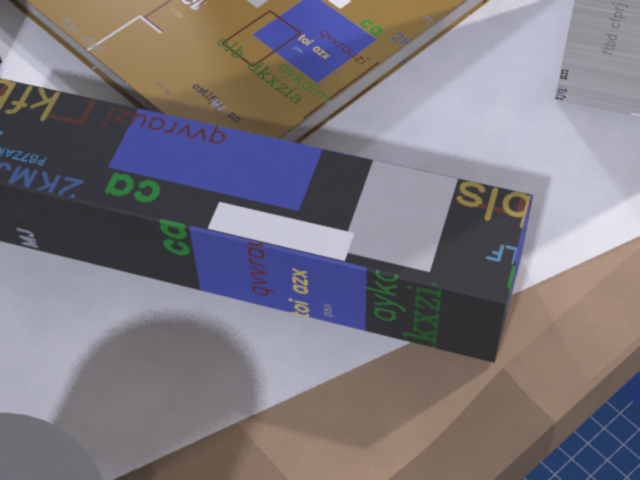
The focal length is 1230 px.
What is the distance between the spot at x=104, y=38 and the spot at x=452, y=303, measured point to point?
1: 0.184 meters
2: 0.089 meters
1
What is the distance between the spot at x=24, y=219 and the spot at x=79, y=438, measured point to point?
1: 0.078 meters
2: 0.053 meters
1
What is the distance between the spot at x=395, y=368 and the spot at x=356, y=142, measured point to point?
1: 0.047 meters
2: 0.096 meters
2
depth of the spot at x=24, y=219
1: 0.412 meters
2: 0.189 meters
1
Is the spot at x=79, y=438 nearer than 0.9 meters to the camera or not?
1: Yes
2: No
1
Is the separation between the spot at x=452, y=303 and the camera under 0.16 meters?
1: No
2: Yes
1
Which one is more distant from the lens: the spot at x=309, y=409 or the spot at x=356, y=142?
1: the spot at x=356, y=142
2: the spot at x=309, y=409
1
